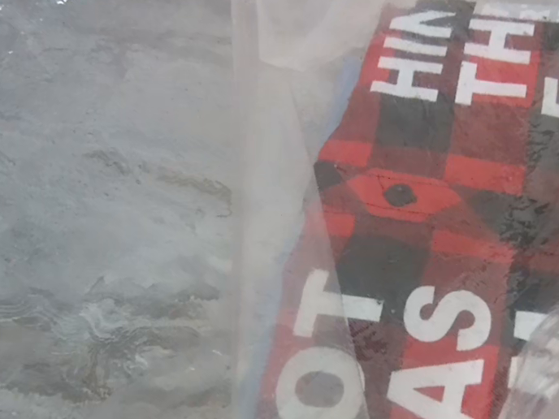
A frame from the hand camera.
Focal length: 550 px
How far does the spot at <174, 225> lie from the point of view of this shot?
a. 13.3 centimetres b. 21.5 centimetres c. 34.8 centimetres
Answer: c. 34.8 centimetres
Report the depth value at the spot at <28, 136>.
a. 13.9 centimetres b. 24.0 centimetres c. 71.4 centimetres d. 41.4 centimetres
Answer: d. 41.4 centimetres
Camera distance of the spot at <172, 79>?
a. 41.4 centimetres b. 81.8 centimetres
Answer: a. 41.4 centimetres
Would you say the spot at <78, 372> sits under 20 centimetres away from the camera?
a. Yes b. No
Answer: b. No
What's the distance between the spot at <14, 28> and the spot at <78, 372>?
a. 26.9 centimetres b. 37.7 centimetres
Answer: a. 26.9 centimetres
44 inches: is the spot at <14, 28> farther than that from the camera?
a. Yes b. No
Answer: b. No
